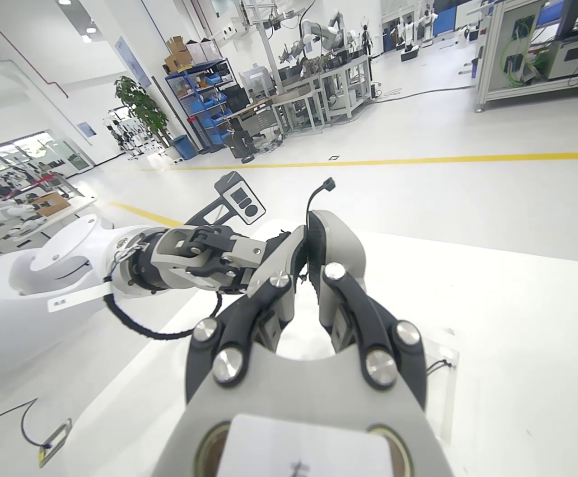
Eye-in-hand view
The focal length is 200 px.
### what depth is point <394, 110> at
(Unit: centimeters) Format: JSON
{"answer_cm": 326.3}

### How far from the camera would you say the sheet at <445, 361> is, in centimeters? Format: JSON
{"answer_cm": 27.1}

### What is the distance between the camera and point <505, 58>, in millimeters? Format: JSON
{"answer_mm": 2013}

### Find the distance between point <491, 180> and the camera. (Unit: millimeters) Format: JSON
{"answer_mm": 1480}

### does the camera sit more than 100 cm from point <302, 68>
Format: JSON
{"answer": true}

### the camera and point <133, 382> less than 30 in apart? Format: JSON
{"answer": true}

